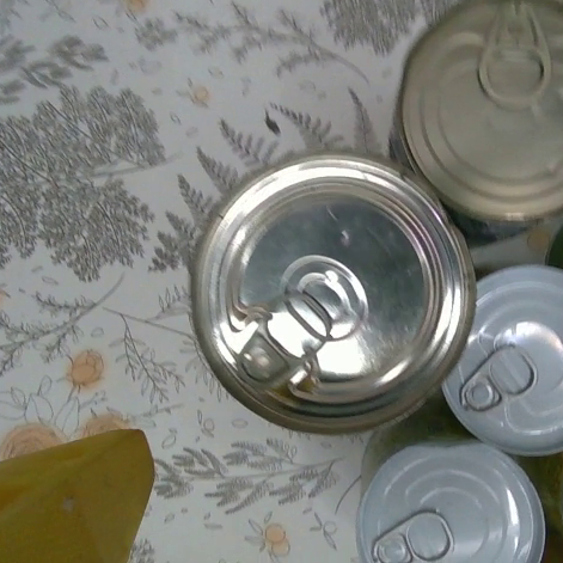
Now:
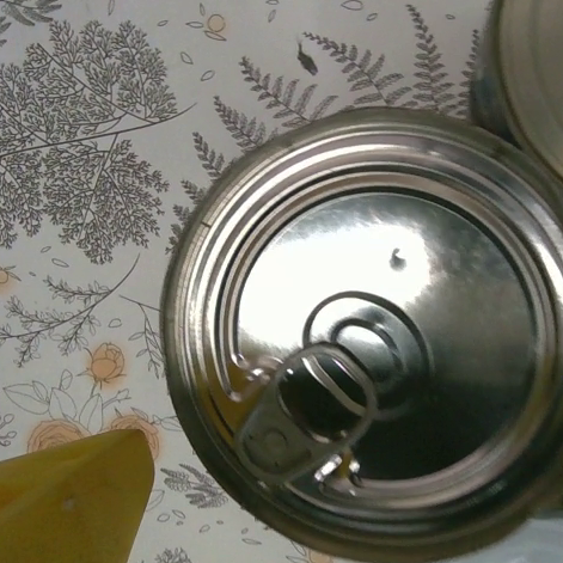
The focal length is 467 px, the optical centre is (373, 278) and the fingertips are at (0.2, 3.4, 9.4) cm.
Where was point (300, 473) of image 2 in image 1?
[281, 380]
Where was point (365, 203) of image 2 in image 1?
[323, 203]
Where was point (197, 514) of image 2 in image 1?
[163, 504]
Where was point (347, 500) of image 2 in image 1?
[311, 398]
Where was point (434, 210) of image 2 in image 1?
[366, 207]
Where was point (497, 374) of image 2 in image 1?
[406, 306]
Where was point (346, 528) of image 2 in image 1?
[310, 419]
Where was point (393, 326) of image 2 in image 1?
[341, 280]
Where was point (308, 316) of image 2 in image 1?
[286, 273]
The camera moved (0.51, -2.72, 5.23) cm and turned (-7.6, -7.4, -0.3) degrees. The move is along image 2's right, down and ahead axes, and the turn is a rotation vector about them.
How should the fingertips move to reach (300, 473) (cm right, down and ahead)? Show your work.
In image 1: (281, 380)
Lens distortion: small
Corrected for the turn = (281, 380) rotated by (7.6, 7.4, 0.3) degrees = (343, 315)
Disparity in y = 315 - 473 = -158 px
Pixels from centre = 315 - 278 = 37 px
Depth = (focal length * move down - pixels from centre * move ahead) / disparity = (467 * (-2.72) - 37 * 5.23) / (-158) = (-1270.24 - 193.51) / (-158) = -1463.75 / (-158) = 9.3 cm
Right of the camera = (x - centre x) * depth / focal length = (300 - 373) * 9.3 / 467 = -1.5 cm
Down from the camera = (y - centre y) * depth / focal length = (473 - 278) * 9.3 / 467 = 3.9 cm
Offset = (right, down, depth) - fingertips = (-1.5, 3.9, 9.3) - (0.2, 3.4, 9.4) = (-1.7, 0.5, -0.1) cm
Would the fingertips close on that exact spot? yes
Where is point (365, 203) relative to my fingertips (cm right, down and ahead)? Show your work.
In image 1: (323, 203)
Lens distortion: small
Corrected for the turn = (323, 203) rotated by (7.6, 7.4, 0.3) degrees = (384, 138)
Disparity in y = 138 - 203 = -65 px
Pixels from centre = 138 - 278 = -140 px
Depth = (focal length * move down - pixels from centre * move ahead) / disparity = (467 * (-2.72) - (-140) * 5.23) / (-65) = (-1270.24 - (-732.2)) / (-65) = -538.04 / (-65) = 8.3 cm
Right of the camera = (x - centre x) * depth / focal length = (365 - 373) * 8.3 / 467 = -0.1 cm
Down from the camera = (y - centre y) * depth / focal length = (203 - 278) * 8.3 / 467 = -1.3 cm
Offset = (right, down, depth) - fingertips = (-0.1, -1.3, 8.3) - (0.2, 3.4, 9.4) = (-0.3, -4.7, -1.1) cm
Would the fingertips close on that exact spot? no
